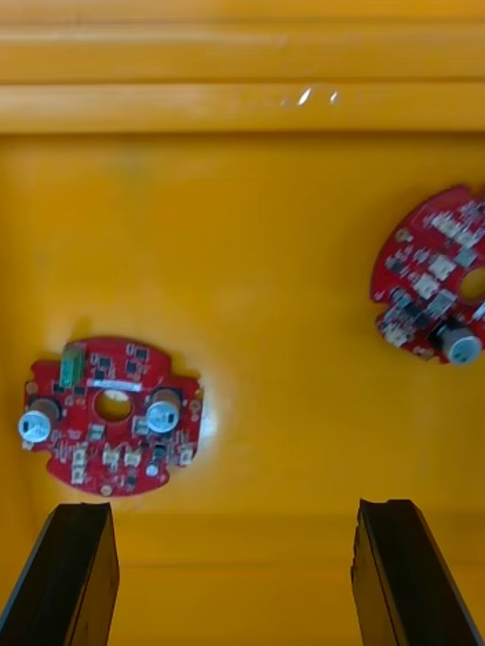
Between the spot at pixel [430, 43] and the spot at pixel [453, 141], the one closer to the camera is the spot at pixel [430, 43].
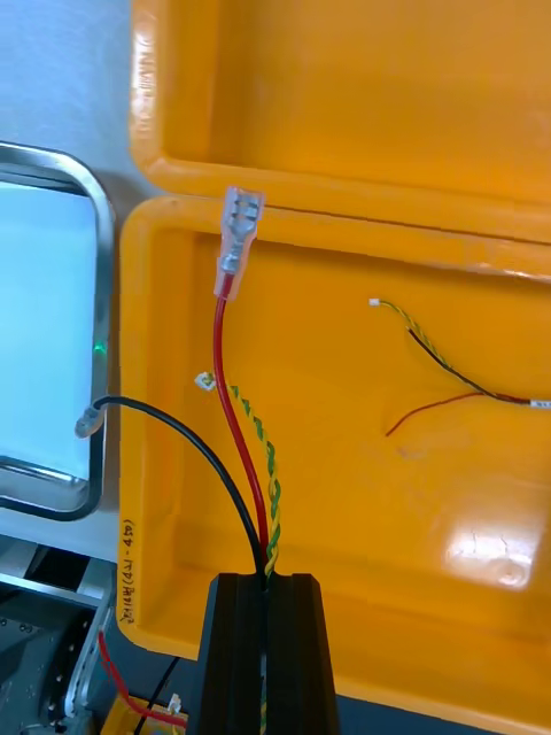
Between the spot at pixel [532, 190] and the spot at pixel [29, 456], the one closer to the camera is the spot at pixel [532, 190].
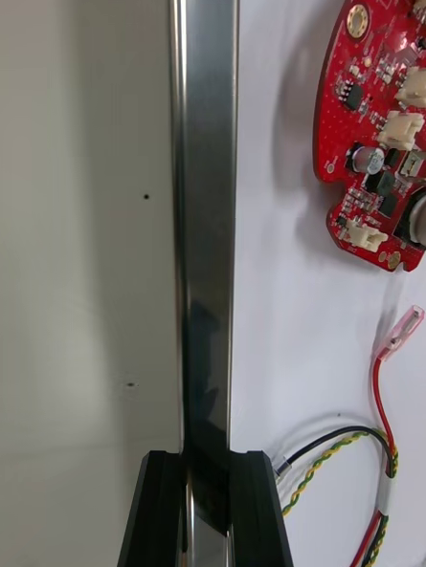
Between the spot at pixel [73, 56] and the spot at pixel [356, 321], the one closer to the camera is the spot at pixel [73, 56].
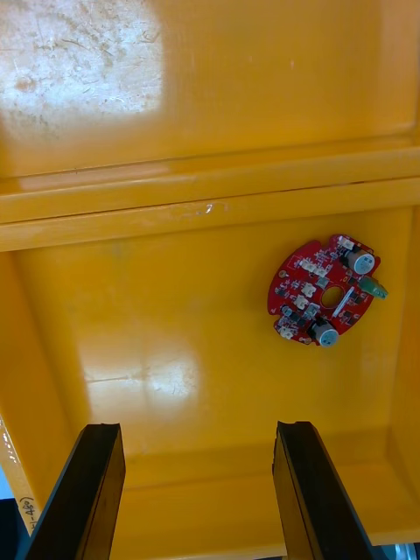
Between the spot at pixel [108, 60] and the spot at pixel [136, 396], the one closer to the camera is the spot at pixel [108, 60].
